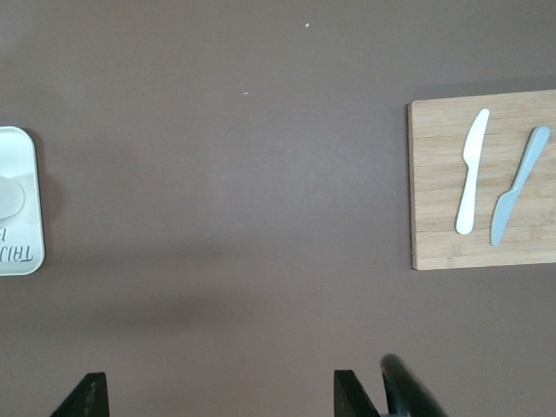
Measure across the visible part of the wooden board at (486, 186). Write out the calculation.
True size ≈ 23.7 cm
Edge pixels: (484, 96), (489, 265)
Size in the image = √((489 − 484)² + (265 − 96)²) = 169 px
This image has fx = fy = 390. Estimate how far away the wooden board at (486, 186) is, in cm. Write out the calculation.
Depth = focal length × true size / size in the image = 390 × 23.7 / 169 = 54.7 cm
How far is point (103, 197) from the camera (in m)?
0.571
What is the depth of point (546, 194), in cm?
53.2
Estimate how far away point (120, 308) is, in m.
0.585
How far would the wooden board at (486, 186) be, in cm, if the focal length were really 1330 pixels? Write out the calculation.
Depth = focal length × true size / size in the image = 1330 × 23.7 / 169 = 186.5 cm
